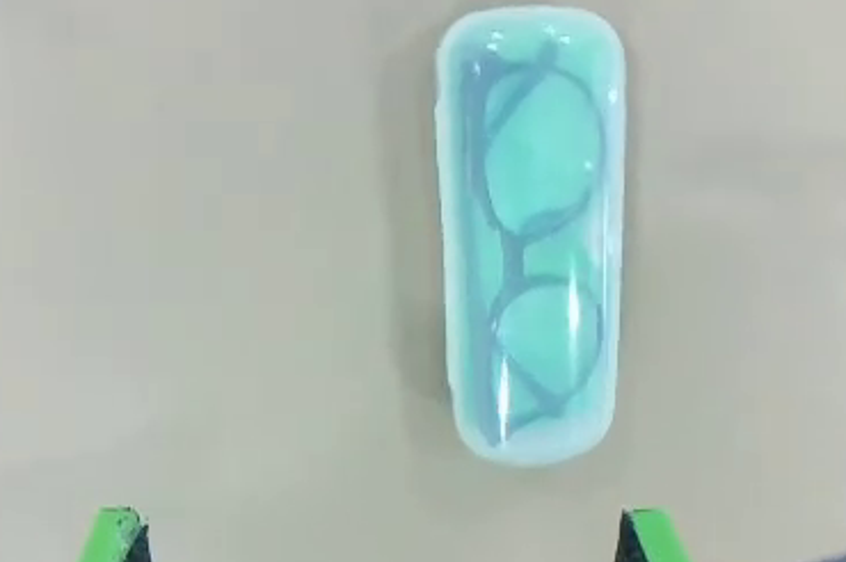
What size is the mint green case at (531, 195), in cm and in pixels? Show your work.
Physical size ≈ 16.0 cm
Edges: (531, 7), (531, 464)
Apparent size = 464 − 7 = 457 px
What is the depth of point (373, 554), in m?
0.349
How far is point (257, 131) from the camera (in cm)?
27.3
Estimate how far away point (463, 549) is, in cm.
35.3
